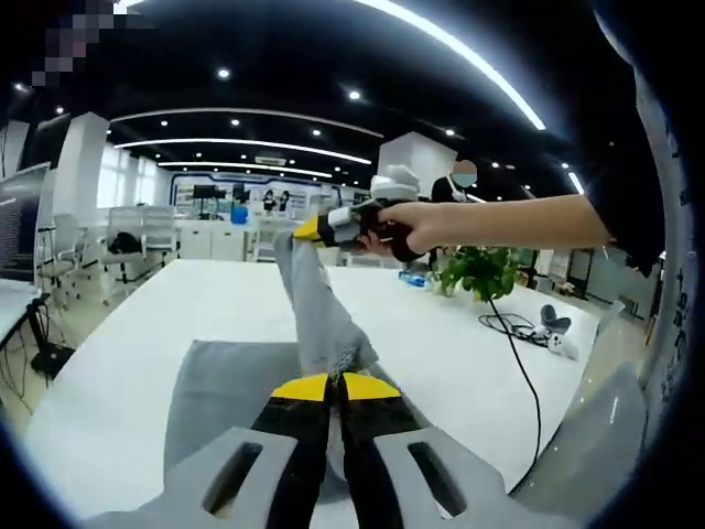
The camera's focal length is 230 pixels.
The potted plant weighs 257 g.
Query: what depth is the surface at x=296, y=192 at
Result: around 5.58 m
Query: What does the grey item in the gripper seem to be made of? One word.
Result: Fabric
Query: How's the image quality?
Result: Slightly soft, with fisheye distortion
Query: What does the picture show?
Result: A gripper with yellow tips holds a grey cloth over a white table in an office, while a person's hand holds another yellow-tipped tool at the cloth's other end.
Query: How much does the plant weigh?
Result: The plant weighs 257 g.
